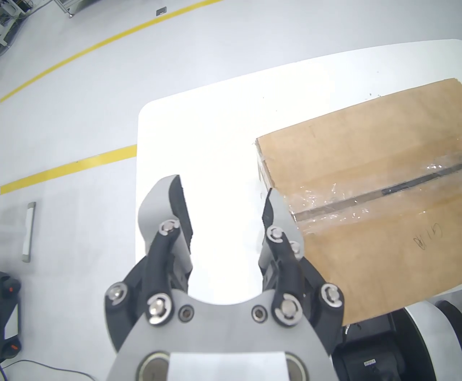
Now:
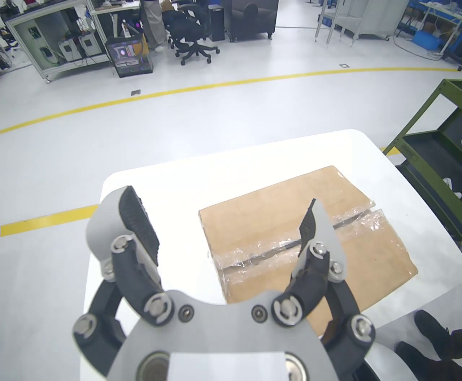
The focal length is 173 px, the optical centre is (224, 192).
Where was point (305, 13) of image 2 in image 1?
out of view
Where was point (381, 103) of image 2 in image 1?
out of view
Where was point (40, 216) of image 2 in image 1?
[90, 156]
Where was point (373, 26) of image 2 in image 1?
out of view
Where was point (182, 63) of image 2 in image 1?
out of view
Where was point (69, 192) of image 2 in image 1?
[111, 132]
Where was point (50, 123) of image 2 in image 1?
[81, 61]
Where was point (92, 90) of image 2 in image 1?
[115, 16]
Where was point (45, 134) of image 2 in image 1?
[78, 74]
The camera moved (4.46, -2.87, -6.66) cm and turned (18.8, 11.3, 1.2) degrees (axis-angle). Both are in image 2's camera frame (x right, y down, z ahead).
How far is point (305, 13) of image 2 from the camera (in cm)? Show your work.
Same point in image 1: out of view, so can't triangulate
Depth ≈ 359.0 cm
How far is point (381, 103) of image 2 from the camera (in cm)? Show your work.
Same point in image 1: out of view, so can't triangulate
Depth ≈ 182.4 cm
